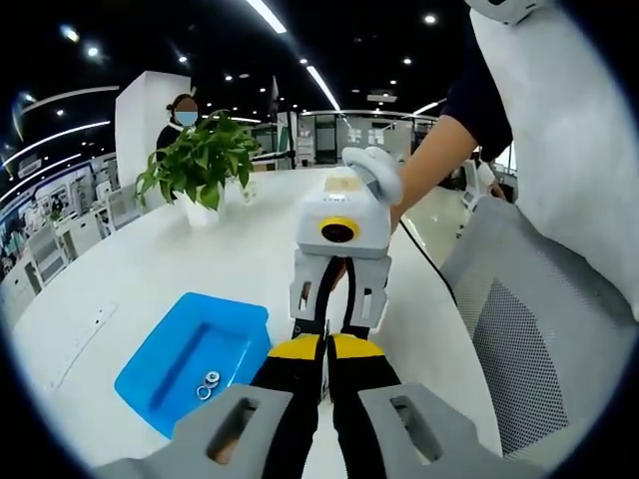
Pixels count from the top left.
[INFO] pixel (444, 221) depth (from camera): 2.82 m.
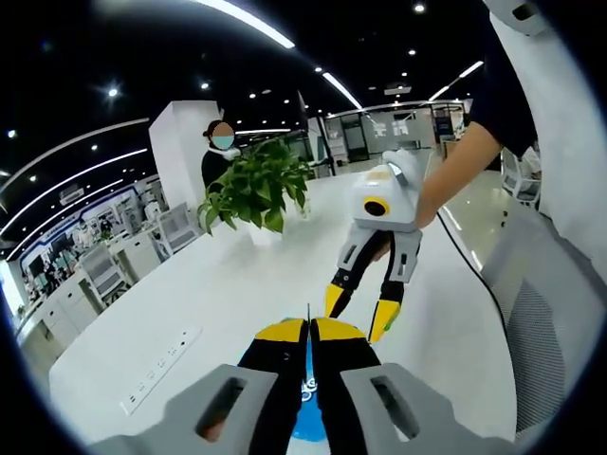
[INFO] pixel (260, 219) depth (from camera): 0.57 m.
